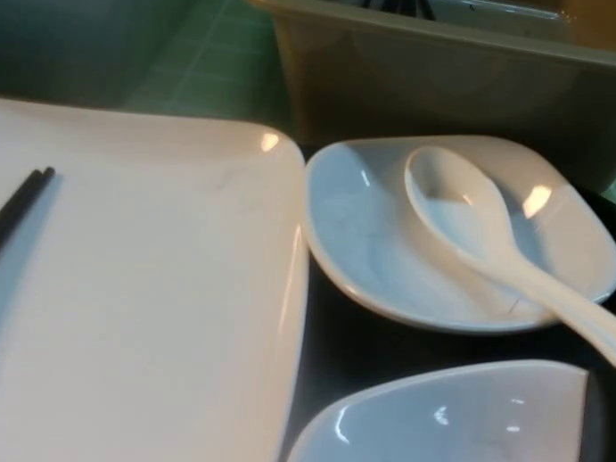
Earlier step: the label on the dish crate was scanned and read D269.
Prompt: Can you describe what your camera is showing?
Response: White dishes sit on a dark surface, with a white spoon resting in one, dark stick tips over another, and a brownish bin behind them on a green surface.

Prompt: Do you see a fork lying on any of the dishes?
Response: No, there is no fork on any of the dishes.

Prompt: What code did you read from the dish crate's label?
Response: D269

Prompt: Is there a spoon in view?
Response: Yes, a white spoon is in view.

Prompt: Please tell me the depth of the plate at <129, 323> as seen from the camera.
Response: 31.3 cm.

